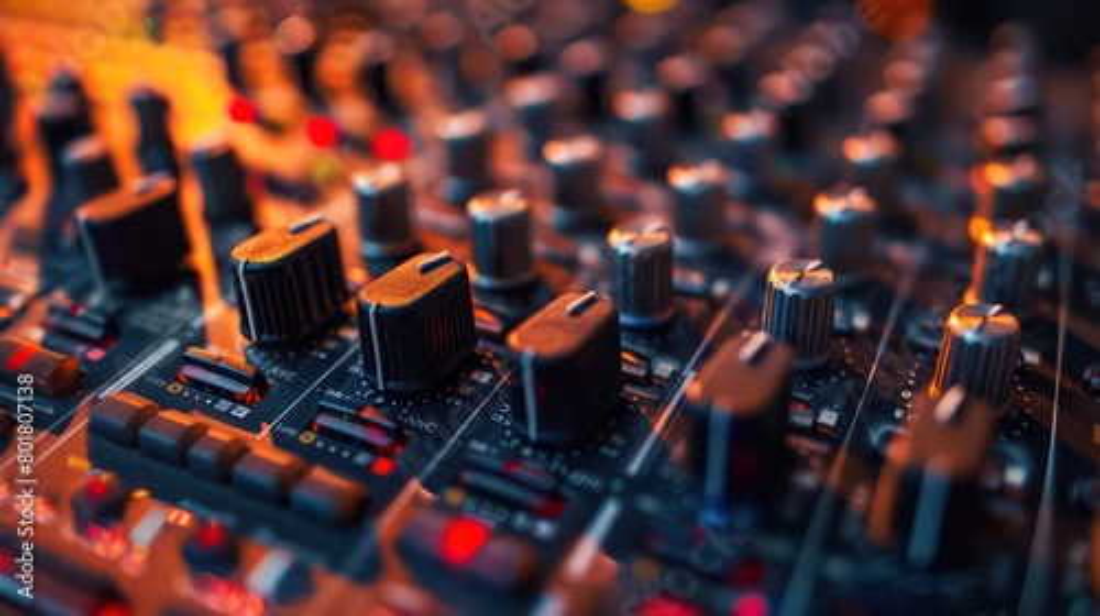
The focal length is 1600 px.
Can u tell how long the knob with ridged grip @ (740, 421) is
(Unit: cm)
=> 2
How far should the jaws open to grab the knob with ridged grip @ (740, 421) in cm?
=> 1
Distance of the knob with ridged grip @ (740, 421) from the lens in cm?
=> 17
